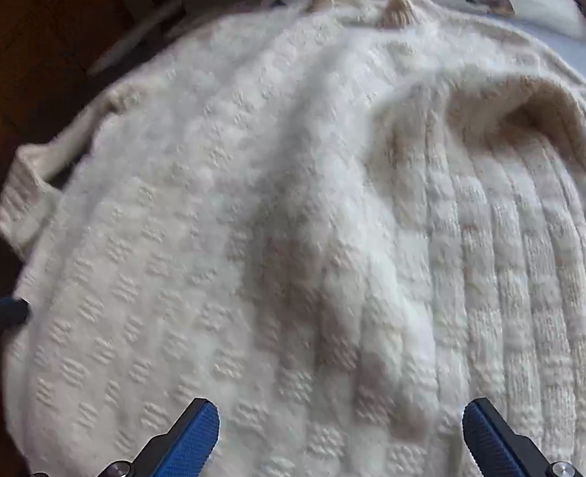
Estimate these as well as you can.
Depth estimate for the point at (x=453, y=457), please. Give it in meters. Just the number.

0.089

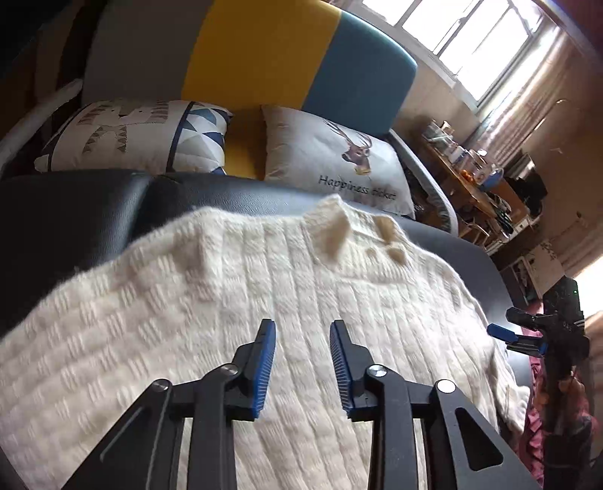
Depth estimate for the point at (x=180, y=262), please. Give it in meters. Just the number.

0.144

